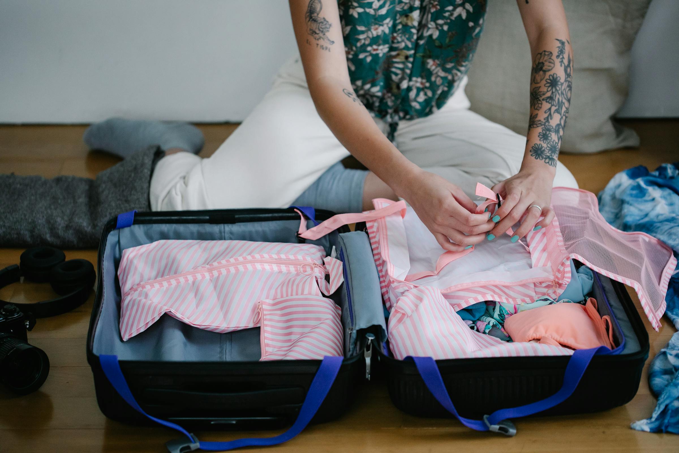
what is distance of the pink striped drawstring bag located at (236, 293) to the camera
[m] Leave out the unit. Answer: 1.172
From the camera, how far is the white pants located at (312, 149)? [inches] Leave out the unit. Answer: 55.2
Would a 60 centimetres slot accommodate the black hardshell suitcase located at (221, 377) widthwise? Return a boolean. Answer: true
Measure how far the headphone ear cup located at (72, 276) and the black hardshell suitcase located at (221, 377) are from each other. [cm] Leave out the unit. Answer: 36.8
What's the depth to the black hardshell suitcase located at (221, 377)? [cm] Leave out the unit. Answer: 104.7
